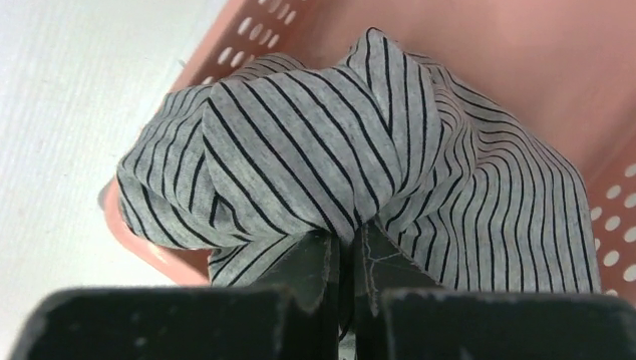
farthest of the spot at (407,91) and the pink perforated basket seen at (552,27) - the pink perforated basket seen at (552,27)
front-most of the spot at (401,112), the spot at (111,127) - the spot at (401,112)
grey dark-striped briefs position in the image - (331,157)
